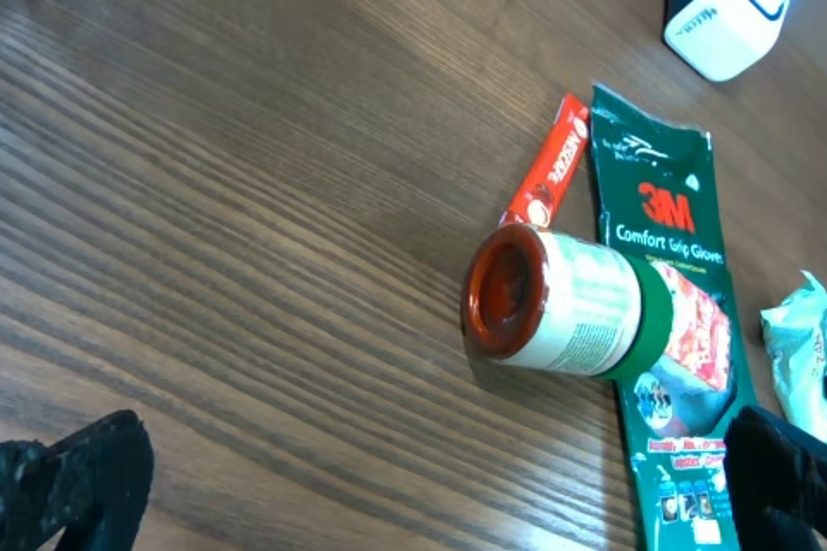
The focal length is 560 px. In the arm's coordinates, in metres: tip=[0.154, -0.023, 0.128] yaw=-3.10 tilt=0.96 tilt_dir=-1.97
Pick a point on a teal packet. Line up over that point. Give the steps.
Teal packet: at (652, 154)
Spot straight below the gripper: (237, 449)
Offset right in the picture ≈ 0.256 m
Offset up in the picture ≈ 0.203 m
Picture right, in the arm's axes = (cos(yaw), sin(yaw)) = (cos(-3.10), sin(-3.10)) = (-0.999, -0.042)
Picture up, in the arm's axes = (-sin(yaw), cos(yaw)) = (0.042, -0.999)
Move = offset right · picture right + offset up · picture up = 0.256 · (-0.999, -0.042) + 0.203 · (0.042, -0.999) = (-0.247, -0.214) m
New position = tip + move = (0.154, -0.023) + (-0.247, -0.214) = (-0.093, -0.237) m
Distance to move = √((-0.247)² + (-0.214)²) = 0.327 m
Lined up already (within 0.02 m)? 0.327 ≥ 0.02, so no
